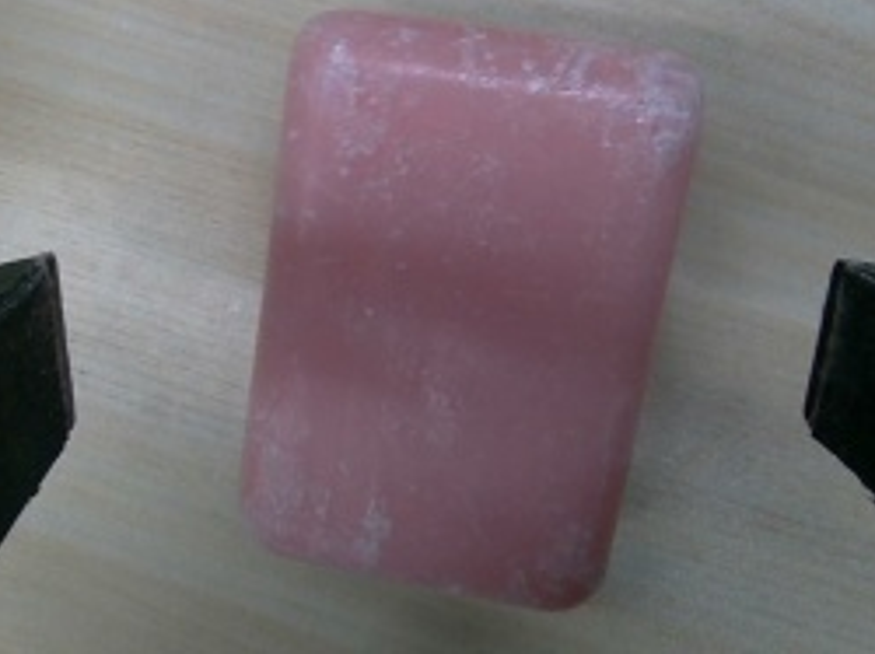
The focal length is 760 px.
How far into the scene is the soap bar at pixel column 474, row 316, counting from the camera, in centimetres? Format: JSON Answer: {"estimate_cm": 9.6}
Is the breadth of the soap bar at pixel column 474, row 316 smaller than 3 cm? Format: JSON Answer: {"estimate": false}
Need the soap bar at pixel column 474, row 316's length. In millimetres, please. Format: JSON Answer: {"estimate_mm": 74}
